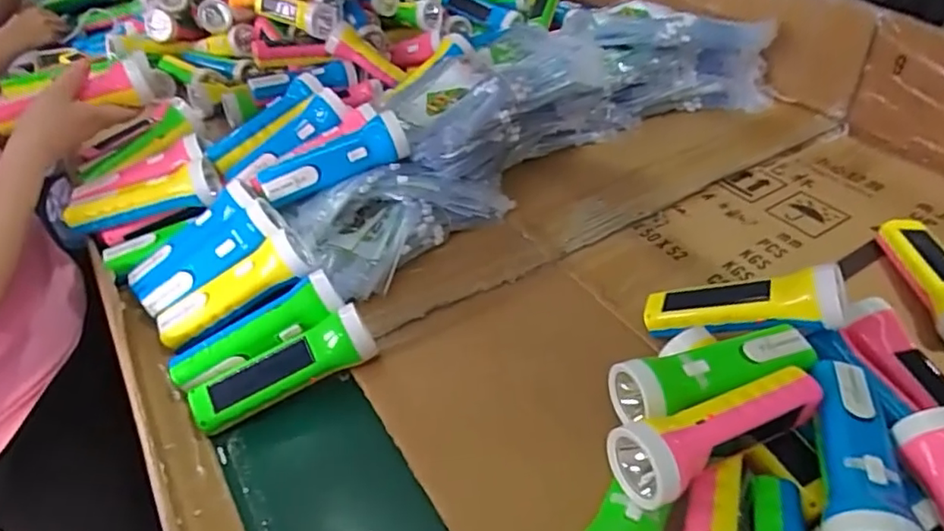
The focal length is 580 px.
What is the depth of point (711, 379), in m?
0.430
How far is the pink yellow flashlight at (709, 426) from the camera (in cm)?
40.8
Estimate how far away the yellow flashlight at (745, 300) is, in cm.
51.4
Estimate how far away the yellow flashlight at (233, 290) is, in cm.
58.6
